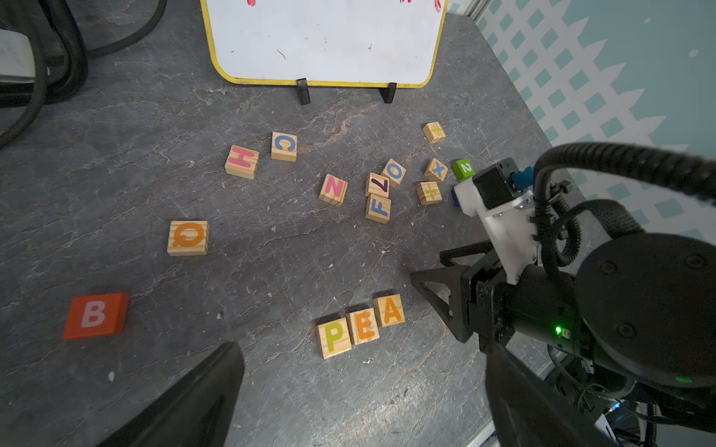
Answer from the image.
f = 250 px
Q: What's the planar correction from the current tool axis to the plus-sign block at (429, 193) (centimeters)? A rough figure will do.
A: right by 10 / down by 5
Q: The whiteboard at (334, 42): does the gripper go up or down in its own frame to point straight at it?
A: up
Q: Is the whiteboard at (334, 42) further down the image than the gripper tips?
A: no
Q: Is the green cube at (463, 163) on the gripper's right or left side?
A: right
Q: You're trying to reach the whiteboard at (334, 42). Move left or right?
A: left
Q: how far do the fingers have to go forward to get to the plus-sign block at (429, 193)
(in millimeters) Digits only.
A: 285
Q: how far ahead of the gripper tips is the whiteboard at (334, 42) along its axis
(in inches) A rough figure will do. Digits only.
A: 14
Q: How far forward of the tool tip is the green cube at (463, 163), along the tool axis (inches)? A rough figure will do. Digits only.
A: 14
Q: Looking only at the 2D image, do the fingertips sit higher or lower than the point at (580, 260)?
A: lower
